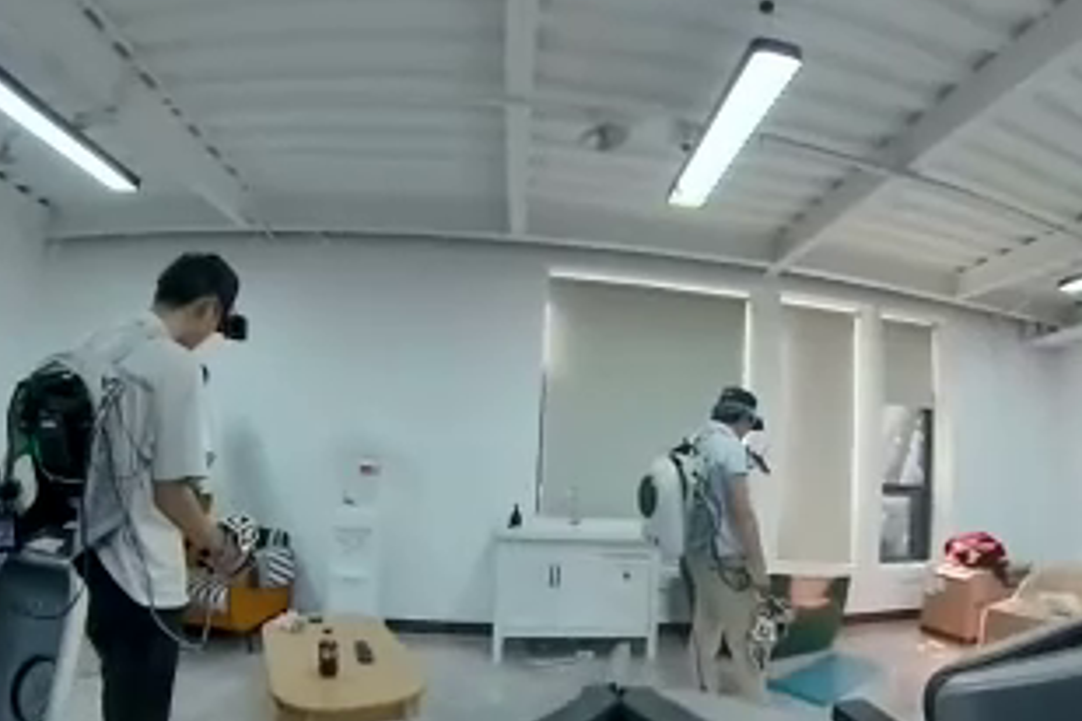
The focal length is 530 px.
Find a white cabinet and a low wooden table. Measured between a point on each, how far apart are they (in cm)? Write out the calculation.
White cabinet: pixel (576, 582), depth ≈ 314.2 cm
Low wooden table: pixel (358, 694), depth ≈ 146.4 cm
Offset across the image ≈ 57.7 cm
Depth offset = 314.2 − 146.4 = 167.8 cm
Straight-line distance = √(offset across the image² + depth offset²) = √(57.7² + 167.8²) = 177.4 cm
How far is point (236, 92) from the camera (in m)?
2.058
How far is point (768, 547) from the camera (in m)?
3.976
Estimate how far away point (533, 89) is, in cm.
226.0
